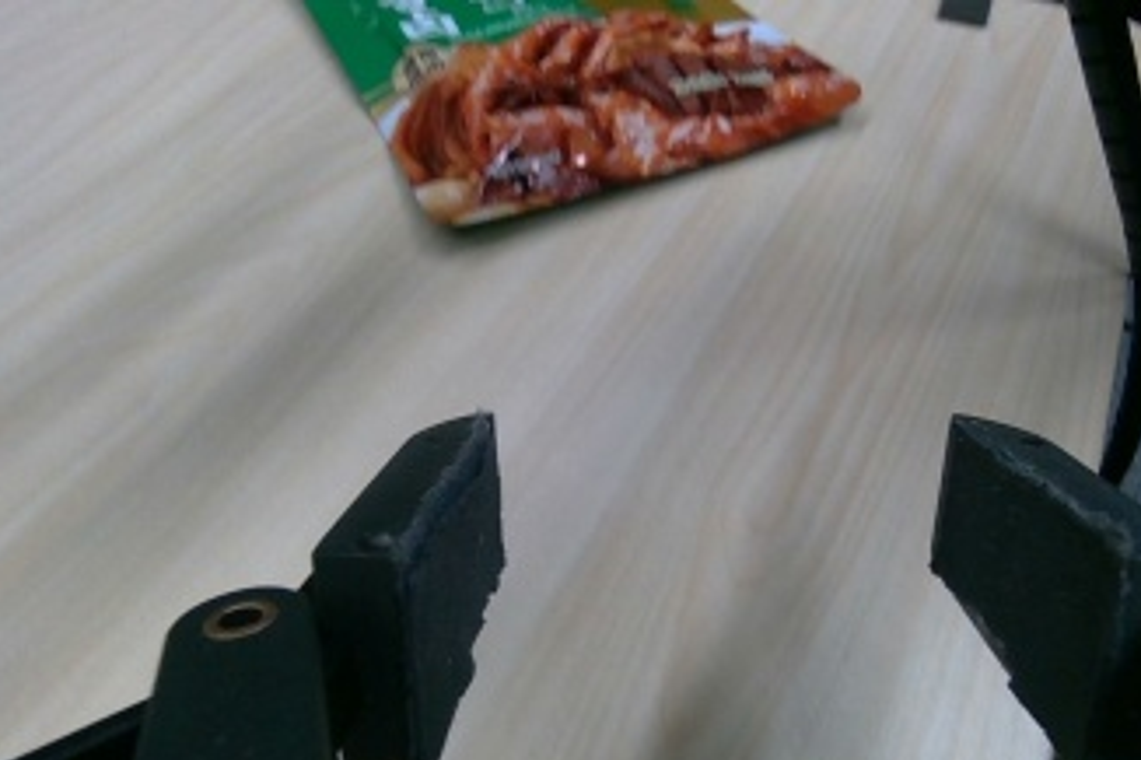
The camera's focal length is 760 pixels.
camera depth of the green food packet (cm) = 25.6
